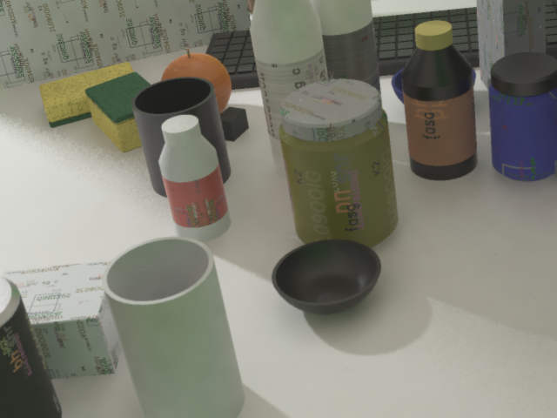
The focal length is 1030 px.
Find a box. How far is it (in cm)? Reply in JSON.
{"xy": [70, 318], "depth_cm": 71.2}
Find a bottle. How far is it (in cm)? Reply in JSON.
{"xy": [439, 106], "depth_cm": 84.7}
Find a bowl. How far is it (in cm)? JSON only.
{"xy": [326, 275], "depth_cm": 78.8}
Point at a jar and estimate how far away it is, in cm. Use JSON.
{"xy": [524, 116], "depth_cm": 82.4}
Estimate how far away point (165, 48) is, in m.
1.209
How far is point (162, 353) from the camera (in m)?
0.627
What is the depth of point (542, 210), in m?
0.825
